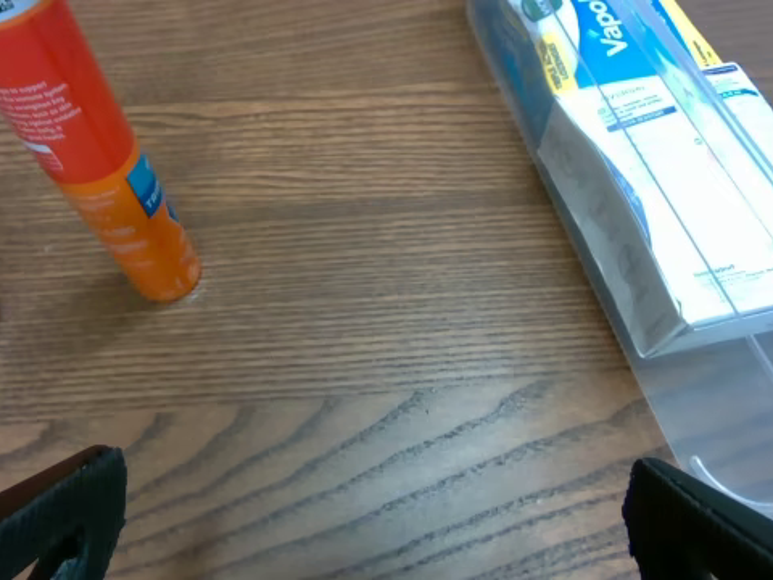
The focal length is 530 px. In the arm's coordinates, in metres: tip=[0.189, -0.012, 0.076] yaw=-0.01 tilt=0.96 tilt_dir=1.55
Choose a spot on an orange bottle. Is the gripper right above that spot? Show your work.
Orange bottle: at (15, 39)
Spot straight below the gripper: (365, 524)
Gap right in the image ~ -0.082 m
Gap up in the image ~ 0.090 m
Image right, in the arm's axes = (cos(yaw), sin(yaw)) = (cos(-0.01), sin(-0.01)) = (1.000, -0.010)
Image up, in the arm's axes = (-sin(yaw), cos(yaw)) = (0.010, 1.000)
Move = gap right * image right + gap up * image up = -0.082 * (1.000, -0.010) + 0.090 * (0.010, 1.000) = (-0.081, 0.091) m
New position = tip + move = (0.189, -0.012) + (-0.081, 0.091) = (0.108, 0.079) m
Length of the move = sqrt((-0.081)**2 + 0.091**2) = 0.122 m
Lined up (within 0.02 m)? 0.122 >= 0.02, so no
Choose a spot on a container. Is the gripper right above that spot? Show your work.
Container: at (731, 250)
Spot straight below the gripper: (365, 524)
Gap right in the image ~ 0.124 m
Gap up in the image ~ 0.082 m
Image right, in the arm's axes = (cos(yaw), sin(yaw)) = (cos(-0.01), sin(-0.01)) = (1.000, -0.010)
Image up, in the arm's axes = (-sin(yaw), cos(yaw)) = (0.010, 1.000)
Move = gap right * image right + gap up * image up = 0.124 * (1.000, -0.010) + 0.082 * (0.010, 1.000) = (0.125, 0.081) m
New position = tip + move = (0.189, -0.012) + (0.125, 0.081) = (0.314, 0.069) m
Length of the move = sqrt(0.125**2 + 0.081**2) = 0.149 m
Lined up (within 0.02 m)? 0.149 >= 0.02, so no
